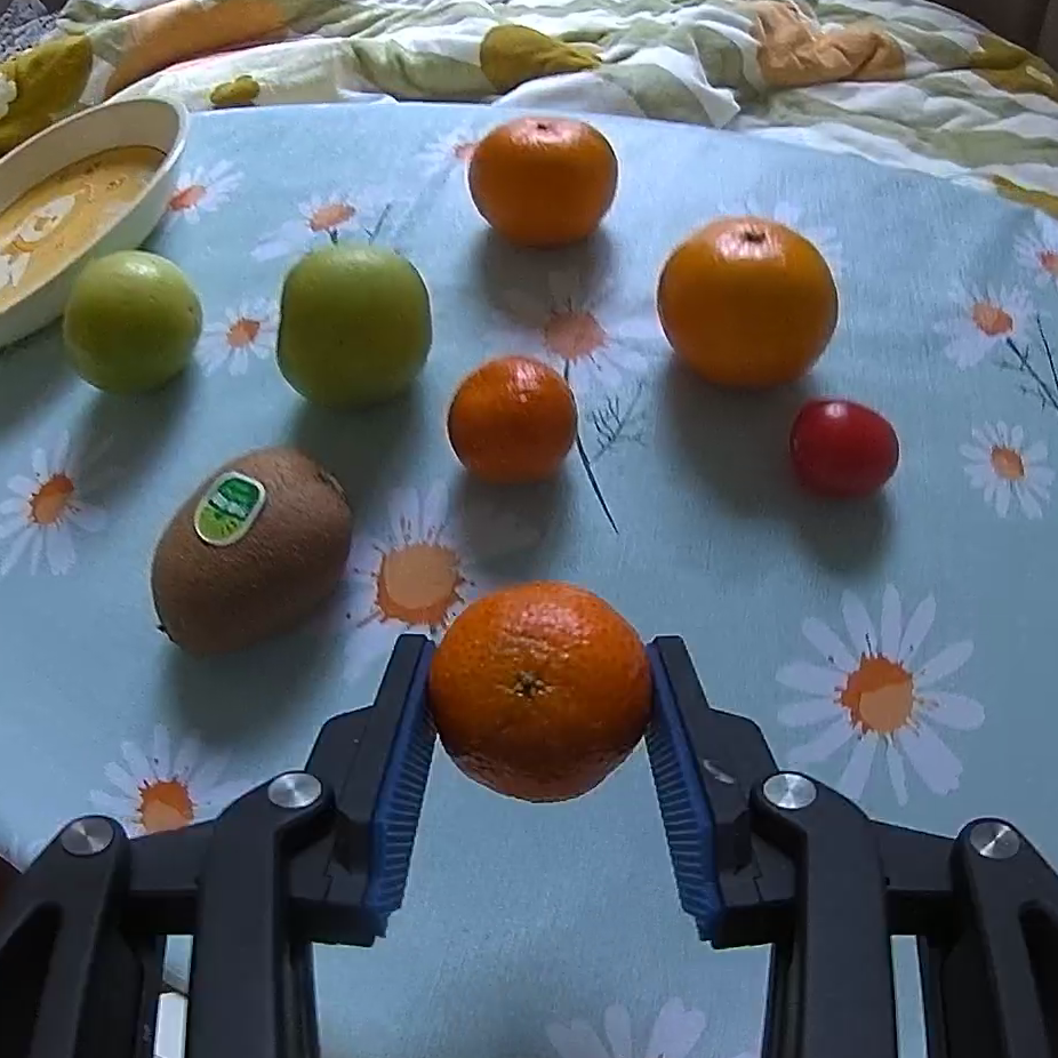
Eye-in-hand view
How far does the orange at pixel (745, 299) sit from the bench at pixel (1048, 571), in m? 0.135 meters
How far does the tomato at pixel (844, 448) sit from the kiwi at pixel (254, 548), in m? 0.165 meters
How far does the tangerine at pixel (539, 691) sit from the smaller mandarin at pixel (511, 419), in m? 0.110 meters
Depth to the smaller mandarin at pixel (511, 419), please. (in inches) 7.5 inches
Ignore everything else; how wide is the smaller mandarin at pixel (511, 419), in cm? 3.7 centimeters
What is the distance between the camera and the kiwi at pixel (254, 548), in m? 0.169 meters
